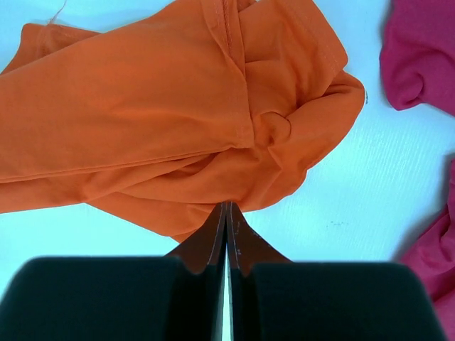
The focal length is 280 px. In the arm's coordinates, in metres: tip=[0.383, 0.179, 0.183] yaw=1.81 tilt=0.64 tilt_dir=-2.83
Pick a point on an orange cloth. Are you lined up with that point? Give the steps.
Orange cloth: at (187, 109)
Where the gripper would land if it went straight down: (235, 156)
Gap right in the picture ~ -0.047 m
Gap up in the picture ~ 0.049 m
Picture right, in the arm's axes = (cos(yaw), sin(yaw)) = (cos(1.81), sin(1.81)) = (-0.237, 0.972)
Picture up, in the arm's axes = (-sin(yaw), cos(yaw)) = (-0.972, -0.237)
Move = gap right * picture right + gap up * picture up = -0.047 * (-0.237, 0.972) + 0.049 * (-0.972, -0.237) = (-0.036, -0.057) m
Target = tip + move = (0.383, 0.179) + (-0.036, -0.057) = (0.347, 0.122) m
Distance to move = sqrt((-0.036)**2 + (-0.057)**2) = 0.067 m
Lined up (within 0.02 m)? 0.067 >= 0.02, so no
